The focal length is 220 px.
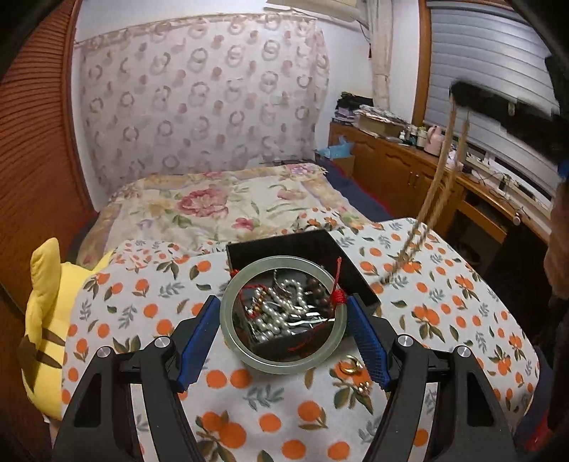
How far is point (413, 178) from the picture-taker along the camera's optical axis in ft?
4.239

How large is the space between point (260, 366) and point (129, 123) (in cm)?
207.6

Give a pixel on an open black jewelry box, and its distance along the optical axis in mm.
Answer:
(356, 275), 228 mm

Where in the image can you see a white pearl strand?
[281, 313]

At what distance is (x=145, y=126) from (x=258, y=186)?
1272 millimetres

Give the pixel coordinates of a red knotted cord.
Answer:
(338, 295)

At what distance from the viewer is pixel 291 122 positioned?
6.087 feet

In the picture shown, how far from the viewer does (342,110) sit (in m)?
1.855

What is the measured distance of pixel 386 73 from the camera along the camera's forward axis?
1.453m

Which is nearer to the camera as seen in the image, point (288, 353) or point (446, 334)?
point (288, 353)

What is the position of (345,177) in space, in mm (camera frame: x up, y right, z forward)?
(401, 382, 1291)

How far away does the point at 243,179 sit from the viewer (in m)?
1.207

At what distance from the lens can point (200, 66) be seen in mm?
1273

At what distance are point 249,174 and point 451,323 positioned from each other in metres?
1.245

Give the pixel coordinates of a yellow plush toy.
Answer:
[46, 320]

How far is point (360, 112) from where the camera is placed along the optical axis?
5.235 ft

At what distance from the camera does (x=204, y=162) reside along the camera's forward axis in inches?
72.09

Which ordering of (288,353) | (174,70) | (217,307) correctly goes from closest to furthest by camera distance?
(217,307), (288,353), (174,70)

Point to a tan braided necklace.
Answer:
(439, 171)

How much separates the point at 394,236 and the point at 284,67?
1.930 metres

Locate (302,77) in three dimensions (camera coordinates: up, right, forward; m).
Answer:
(1.518, 0.168, 1.598)

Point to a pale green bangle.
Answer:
[283,359]

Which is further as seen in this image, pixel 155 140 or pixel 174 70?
pixel 155 140
